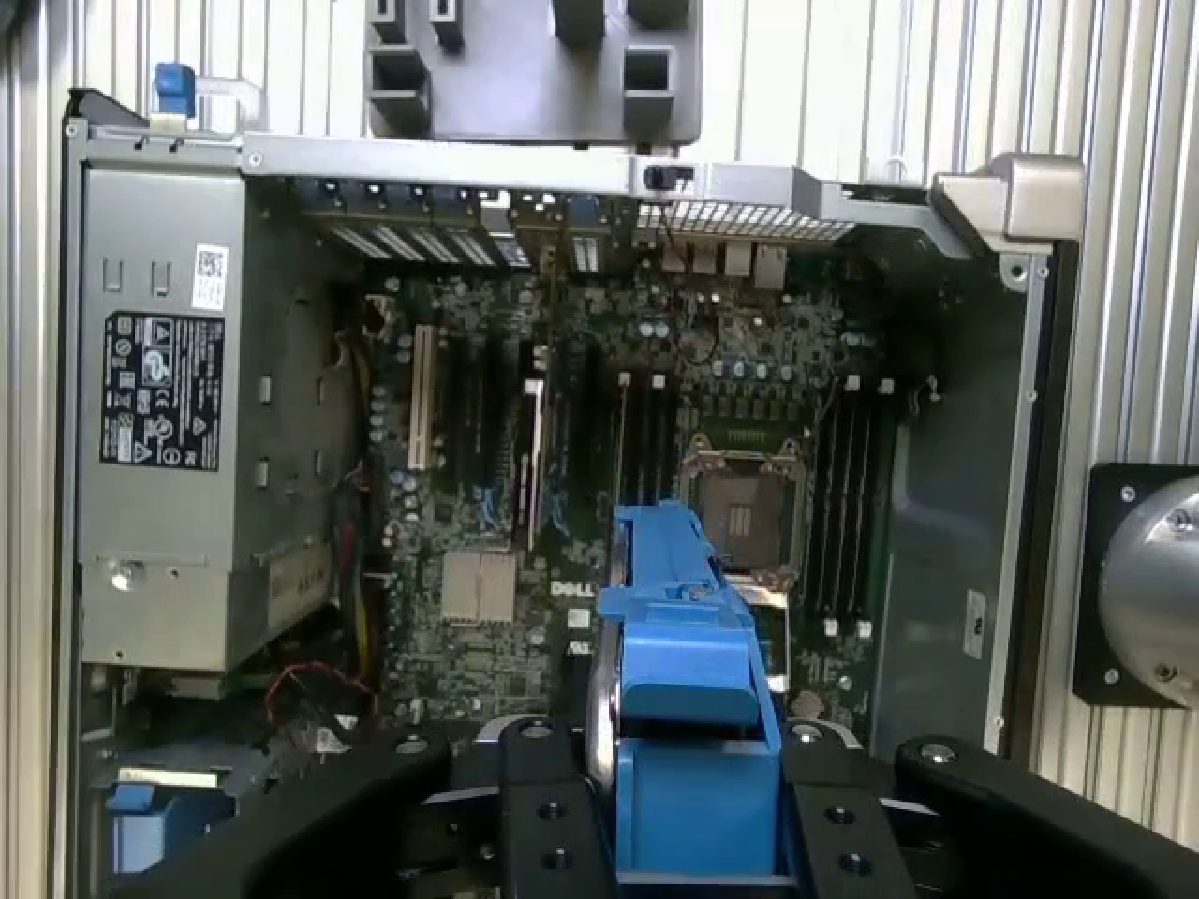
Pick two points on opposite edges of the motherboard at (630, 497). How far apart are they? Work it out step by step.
True size ≈ 31.0 cm
Edge pixels: (387, 501), (884, 494)
Size in pixels = √((884 − 387)² + (501 − 494)²) = 497 px
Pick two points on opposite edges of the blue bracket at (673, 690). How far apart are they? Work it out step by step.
True size ≈ 2.1 cm
Edge pixels: (620, 694), (766, 685)
Size in pixels = √((766 − 620)² + (694 − 685)²) = 146 px
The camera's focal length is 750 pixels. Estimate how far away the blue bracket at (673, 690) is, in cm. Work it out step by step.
Distance from the camera = focal length × true size / size in pixels = 750 × 2.1 / 146 = 10.8 cm
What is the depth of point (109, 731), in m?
0.339
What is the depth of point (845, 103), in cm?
45.9
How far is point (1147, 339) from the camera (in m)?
0.476
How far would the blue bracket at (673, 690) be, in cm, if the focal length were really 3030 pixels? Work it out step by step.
Distance from the camera = focal length × true size / size in pixels = 3030 × 2.1 / 146 = 43.6 cm
